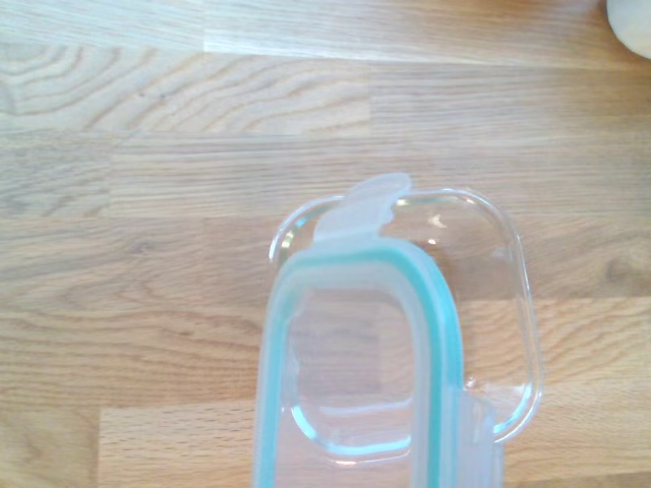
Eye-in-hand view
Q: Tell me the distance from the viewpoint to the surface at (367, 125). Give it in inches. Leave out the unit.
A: 14.7
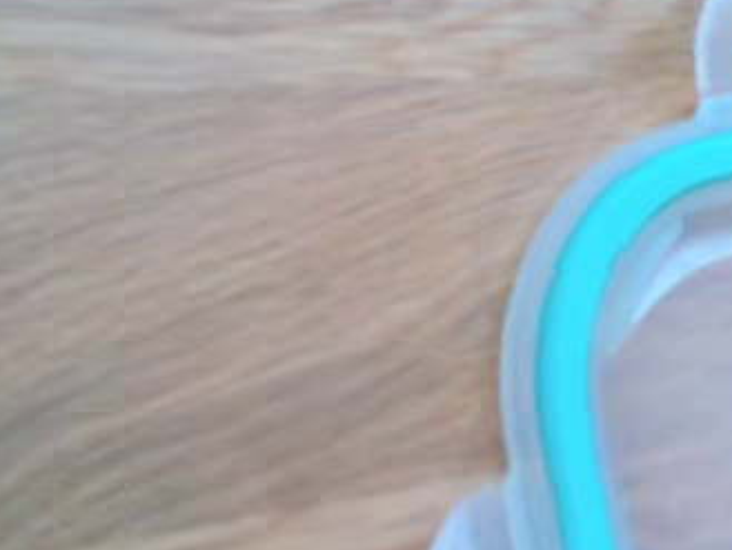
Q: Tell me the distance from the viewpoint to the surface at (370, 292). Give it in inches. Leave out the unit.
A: 6.6
